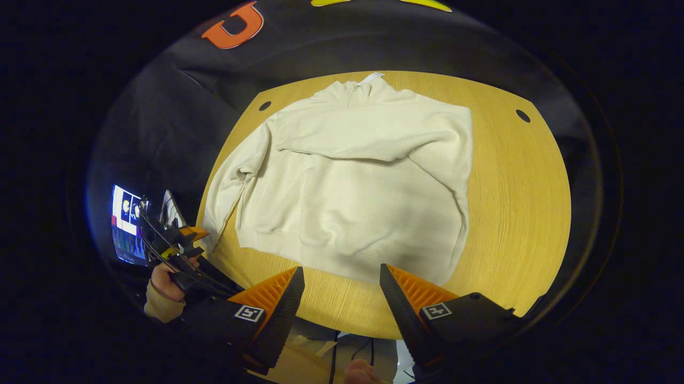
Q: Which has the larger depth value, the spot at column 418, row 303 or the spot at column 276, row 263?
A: The spot at column 276, row 263
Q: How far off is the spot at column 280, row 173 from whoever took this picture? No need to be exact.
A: 36cm
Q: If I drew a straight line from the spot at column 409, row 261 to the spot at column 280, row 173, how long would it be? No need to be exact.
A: 32cm
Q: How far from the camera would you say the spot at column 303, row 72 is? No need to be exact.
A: 46cm
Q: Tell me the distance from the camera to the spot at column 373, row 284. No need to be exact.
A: 24cm
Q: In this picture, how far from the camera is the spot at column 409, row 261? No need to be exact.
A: 23cm
